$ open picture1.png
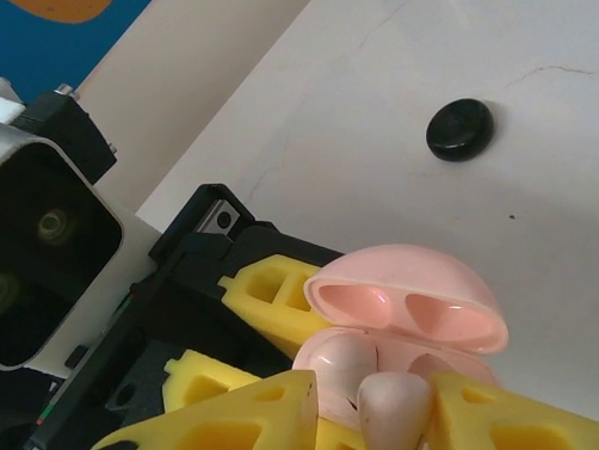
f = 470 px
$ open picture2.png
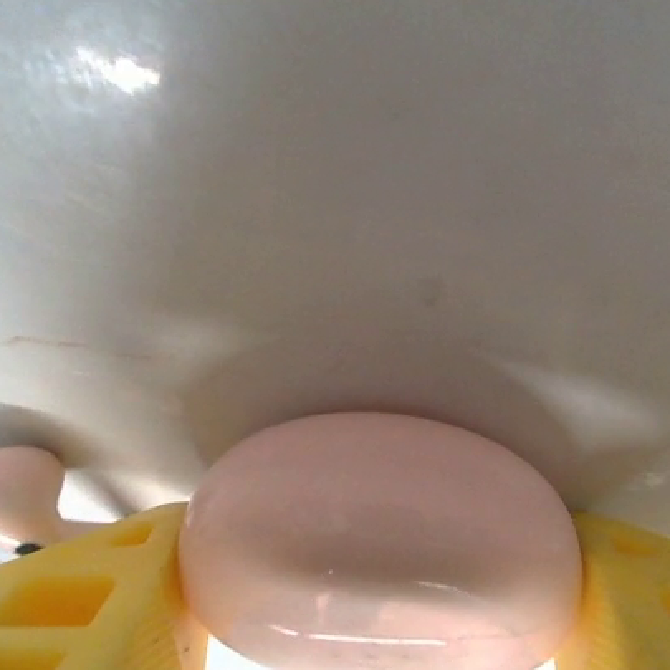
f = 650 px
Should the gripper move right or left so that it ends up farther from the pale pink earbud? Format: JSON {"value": "right"}
